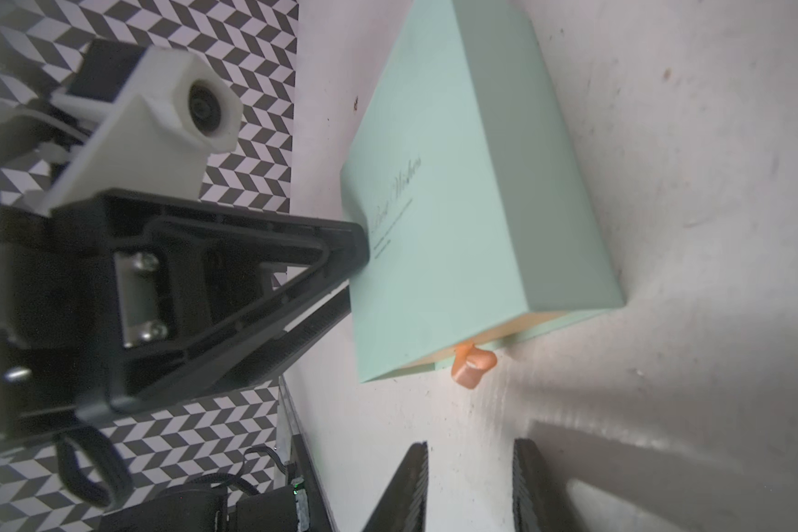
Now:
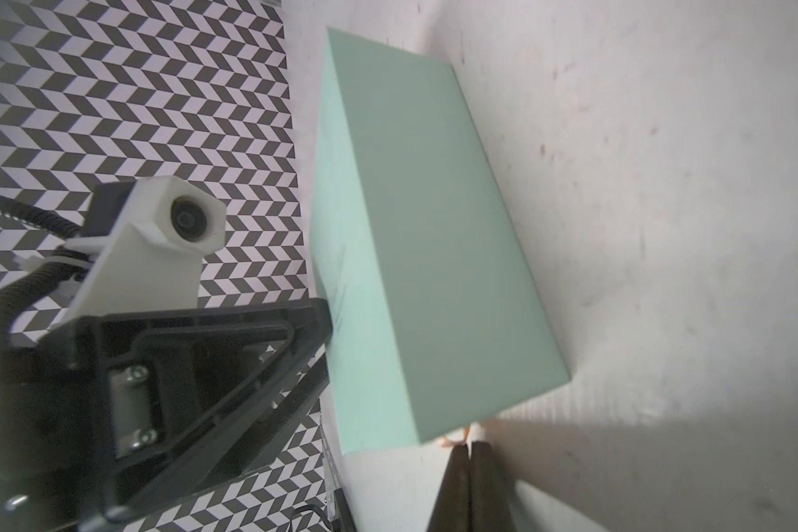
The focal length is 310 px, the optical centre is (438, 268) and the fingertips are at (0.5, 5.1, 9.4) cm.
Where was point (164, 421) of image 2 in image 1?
[176, 318]
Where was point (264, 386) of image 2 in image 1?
[291, 303]
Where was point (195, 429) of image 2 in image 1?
[214, 332]
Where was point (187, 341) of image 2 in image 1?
[203, 240]
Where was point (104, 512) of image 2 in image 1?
[109, 400]
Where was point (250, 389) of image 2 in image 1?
[276, 303]
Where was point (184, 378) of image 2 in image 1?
[195, 280]
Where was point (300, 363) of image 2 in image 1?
[329, 287]
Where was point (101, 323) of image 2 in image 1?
[109, 197]
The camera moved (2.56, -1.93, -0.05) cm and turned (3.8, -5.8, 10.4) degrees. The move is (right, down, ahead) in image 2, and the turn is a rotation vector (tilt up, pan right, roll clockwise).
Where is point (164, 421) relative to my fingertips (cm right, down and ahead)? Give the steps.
Same point in image 1: (176, 318)
Lens distortion: small
With the camera's turn undone = (176, 318) rotated by (-3.8, 5.8, -10.4) degrees = (236, 376)
Disparity in x = 236 - 164 = 72 px
Pixels from centre = 236 - 438 = -202 px
Depth = (focal length * move right - pixels from centre * move ahead) / disparity = (310 * 2.56 - (-202) * (-0.05)) / 72 = (793.6 - 10.1) / 72 = 783.5 / 72 = 10.9 cm
Right of the camera: about -9.7 cm
Down from the camera: about 5.0 cm
From the fingertips = (right, down, depth) - fingertips = (-9.7, 5.0, 10.9) - (0.5, 5.1, 9.4) = (-10.2, -0.1, 1.5) cm
Between the fingers? no
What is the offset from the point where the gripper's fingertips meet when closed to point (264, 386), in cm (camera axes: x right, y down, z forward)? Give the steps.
Same point in image 1: (291, 303)
Lens distortion: small
With the camera's turn undone = (291, 303) rotated by (-3.8, 5.8, -10.4) degrees = (336, 345)
Disparity in x = 336 - 264 = 72 px
Pixels from centre = 336 - 438 = -102 px
Depth = (focal length * move right - pixels from centre * move ahead) / disparity = (310 * 2.56 - (-102) * (-0.05)) / 72 = (793.6 - 5.1) / 72 = 788.5 / 72 = 11.0 cm
Right of the camera: about -6.2 cm
Down from the camera: about 3.9 cm
From the fingertips = (right, down, depth) - fingertips = (-6.2, 3.9, 11.0) - (0.5, 5.1, 9.4) = (-6.7, -1.2, 1.6) cm
Between the fingers? no
